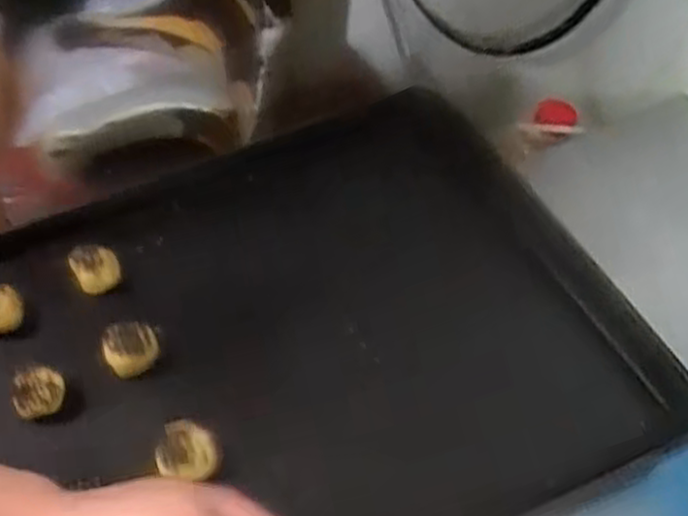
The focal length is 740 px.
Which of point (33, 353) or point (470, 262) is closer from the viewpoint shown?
point (33, 353)

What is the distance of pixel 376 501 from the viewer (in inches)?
26.96

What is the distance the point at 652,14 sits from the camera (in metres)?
0.934

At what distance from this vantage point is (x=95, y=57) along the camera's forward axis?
3.452ft

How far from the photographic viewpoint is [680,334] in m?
0.856

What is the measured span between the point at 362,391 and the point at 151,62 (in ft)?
1.984

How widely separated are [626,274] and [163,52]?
2.094 ft

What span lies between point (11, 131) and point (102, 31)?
0.756 ft

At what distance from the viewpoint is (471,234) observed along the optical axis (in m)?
0.687

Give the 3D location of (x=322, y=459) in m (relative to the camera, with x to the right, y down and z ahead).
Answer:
(-0.022, 0.189, 0.685)

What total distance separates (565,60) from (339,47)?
0.893 ft

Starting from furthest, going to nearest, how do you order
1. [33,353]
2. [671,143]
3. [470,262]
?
1. [671,143]
2. [470,262]
3. [33,353]

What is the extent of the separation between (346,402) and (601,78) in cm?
54.9

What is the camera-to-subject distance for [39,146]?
1.109 metres

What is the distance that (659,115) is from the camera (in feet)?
2.869

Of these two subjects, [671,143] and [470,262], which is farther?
[671,143]

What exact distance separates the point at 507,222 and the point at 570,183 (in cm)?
23.2

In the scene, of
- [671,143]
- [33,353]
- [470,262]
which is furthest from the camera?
[671,143]

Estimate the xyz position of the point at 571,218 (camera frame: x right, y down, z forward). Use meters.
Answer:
(0.233, -0.034, 0.893)

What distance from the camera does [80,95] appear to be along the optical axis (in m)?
1.109

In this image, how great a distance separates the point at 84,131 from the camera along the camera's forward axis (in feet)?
3.612

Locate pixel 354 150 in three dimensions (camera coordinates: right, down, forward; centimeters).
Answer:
(0.2, -8.9, 68.7)
